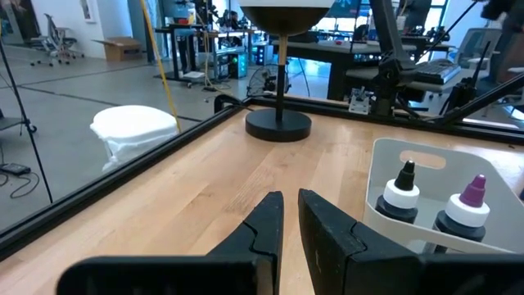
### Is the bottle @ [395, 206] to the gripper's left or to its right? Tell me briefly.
Confirmed: right.

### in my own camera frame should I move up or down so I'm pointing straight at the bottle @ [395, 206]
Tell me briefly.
Shift down.

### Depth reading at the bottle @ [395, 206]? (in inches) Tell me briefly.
Roughly 9.2 inches from the viewpoint.

